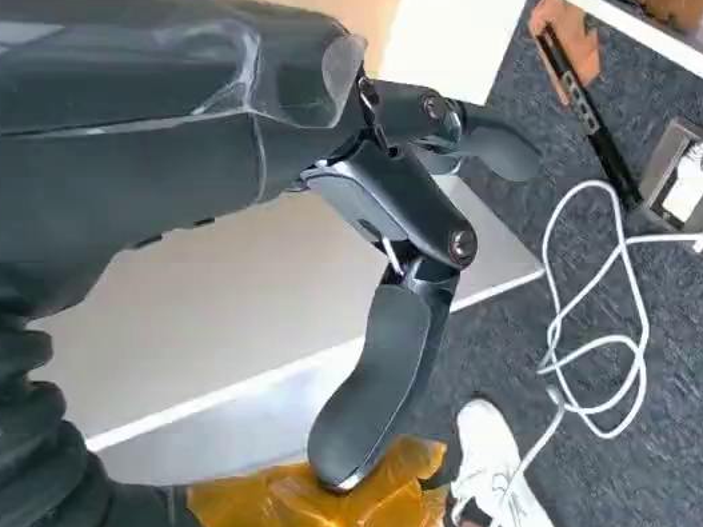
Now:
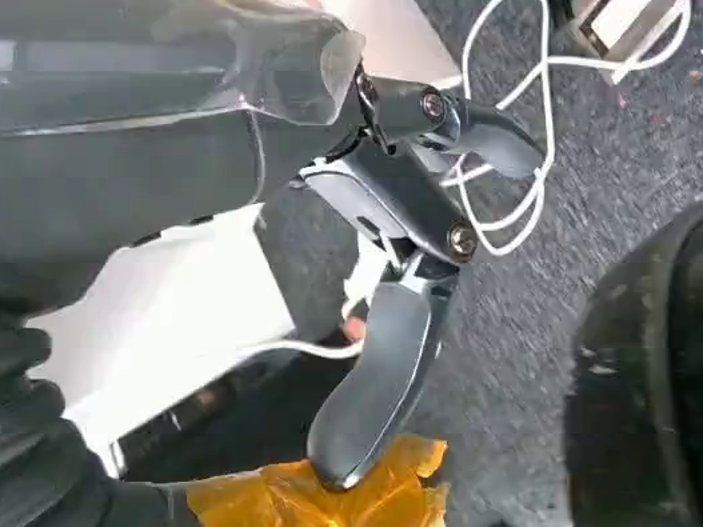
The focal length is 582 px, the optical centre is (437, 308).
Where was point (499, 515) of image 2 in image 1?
out of view
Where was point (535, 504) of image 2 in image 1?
out of view
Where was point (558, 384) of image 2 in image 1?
out of view
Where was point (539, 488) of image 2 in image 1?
out of view
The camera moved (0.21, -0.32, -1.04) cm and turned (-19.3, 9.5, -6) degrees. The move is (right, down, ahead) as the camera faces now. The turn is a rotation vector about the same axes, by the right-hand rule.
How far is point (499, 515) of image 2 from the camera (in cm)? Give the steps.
In image 1: out of view, so can't triangulate
Estimated depth ≈ 93.4 cm
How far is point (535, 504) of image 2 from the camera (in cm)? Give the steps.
In image 1: out of view, so can't triangulate
Estimated depth ≈ 86.8 cm
